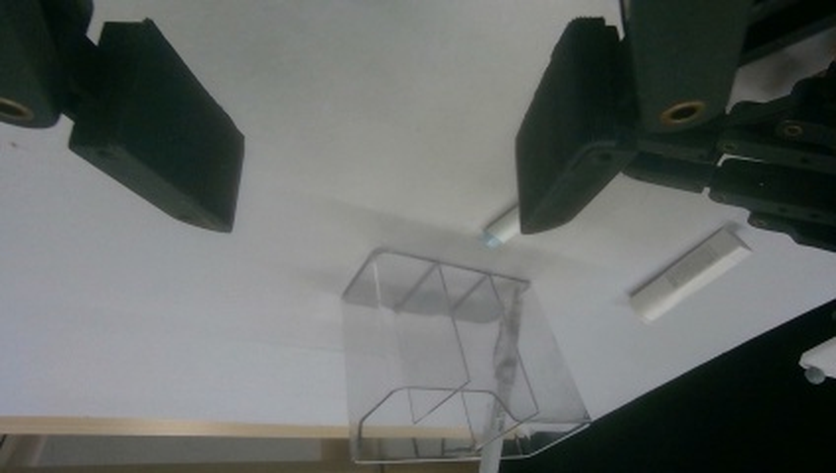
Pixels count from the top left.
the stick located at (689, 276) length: 3.5in
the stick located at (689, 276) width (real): 0.9in
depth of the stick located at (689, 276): 12.4in
